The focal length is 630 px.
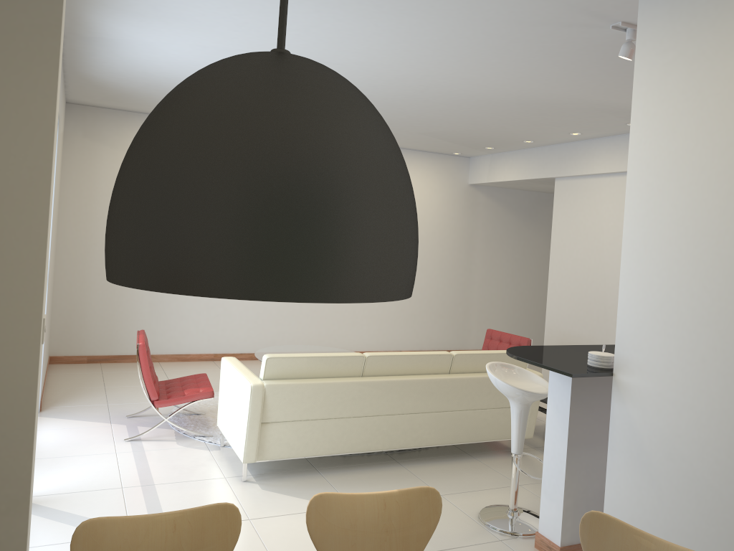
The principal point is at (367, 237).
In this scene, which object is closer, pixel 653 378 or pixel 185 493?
pixel 653 378

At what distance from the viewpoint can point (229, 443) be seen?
4.87 metres

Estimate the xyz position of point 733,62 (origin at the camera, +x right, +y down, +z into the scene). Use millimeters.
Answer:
(1570, -750, 2718)

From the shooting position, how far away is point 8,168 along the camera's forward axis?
2.41 m

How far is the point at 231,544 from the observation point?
208cm

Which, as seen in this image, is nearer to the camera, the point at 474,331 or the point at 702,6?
the point at 702,6

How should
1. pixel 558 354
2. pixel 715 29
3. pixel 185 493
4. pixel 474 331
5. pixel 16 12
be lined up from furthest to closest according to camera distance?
pixel 474 331
pixel 185 493
pixel 558 354
pixel 715 29
pixel 16 12

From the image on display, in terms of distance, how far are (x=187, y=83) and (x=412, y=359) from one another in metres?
4.12

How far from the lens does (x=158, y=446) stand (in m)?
5.14

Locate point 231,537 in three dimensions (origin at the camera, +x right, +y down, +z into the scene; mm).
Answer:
(-447, 983, 2087)

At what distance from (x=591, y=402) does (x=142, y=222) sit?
11.0ft

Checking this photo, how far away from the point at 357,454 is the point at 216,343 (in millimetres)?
3847

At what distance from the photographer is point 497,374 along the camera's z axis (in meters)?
4.30

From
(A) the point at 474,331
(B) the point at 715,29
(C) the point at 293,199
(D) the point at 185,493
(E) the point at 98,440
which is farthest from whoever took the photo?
(A) the point at 474,331

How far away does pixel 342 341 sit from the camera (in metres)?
9.35

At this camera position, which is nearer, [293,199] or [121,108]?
[293,199]

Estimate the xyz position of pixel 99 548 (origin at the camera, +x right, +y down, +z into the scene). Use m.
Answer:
(-0.81, 0.94, 1.93)

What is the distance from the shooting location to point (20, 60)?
7.91 feet

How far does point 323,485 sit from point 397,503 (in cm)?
242

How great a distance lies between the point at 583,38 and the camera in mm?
4129

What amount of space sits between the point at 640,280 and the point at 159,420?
4.49 metres

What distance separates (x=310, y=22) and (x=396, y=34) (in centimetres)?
59

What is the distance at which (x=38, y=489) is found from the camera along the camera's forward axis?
4.18 m
